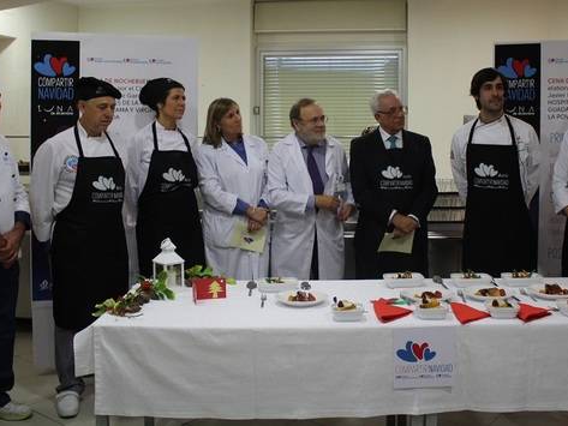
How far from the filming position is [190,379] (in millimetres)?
2053

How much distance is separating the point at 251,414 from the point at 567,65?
2.99m

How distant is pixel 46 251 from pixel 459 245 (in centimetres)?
241

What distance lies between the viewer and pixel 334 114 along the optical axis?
7.06 metres

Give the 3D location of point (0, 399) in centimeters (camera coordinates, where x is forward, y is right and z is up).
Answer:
(313, -137, -90)

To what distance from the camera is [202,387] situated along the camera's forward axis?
6.73 feet

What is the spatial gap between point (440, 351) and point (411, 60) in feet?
16.6

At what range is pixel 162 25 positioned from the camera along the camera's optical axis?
7.01m

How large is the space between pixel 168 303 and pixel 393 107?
1.57 m

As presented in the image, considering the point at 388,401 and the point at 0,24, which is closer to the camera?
the point at 388,401

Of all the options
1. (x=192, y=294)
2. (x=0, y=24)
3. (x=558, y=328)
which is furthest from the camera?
(x=0, y=24)

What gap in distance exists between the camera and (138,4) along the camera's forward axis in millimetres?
7004

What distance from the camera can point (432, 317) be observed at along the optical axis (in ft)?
6.78

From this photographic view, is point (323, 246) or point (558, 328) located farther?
point (323, 246)

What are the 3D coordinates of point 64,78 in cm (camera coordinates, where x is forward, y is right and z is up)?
(358, -122, 74)

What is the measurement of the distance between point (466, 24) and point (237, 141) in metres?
3.96

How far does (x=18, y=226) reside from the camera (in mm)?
3000

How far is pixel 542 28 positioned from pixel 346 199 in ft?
13.3

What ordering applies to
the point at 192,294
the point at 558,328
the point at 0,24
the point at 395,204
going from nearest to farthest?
1. the point at 558,328
2. the point at 192,294
3. the point at 395,204
4. the point at 0,24

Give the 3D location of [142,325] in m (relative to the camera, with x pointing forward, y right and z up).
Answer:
(2.04, -0.45, -0.36)

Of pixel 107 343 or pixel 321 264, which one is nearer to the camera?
pixel 107 343

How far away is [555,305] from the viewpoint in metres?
2.24

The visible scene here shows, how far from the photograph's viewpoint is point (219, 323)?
2058 mm
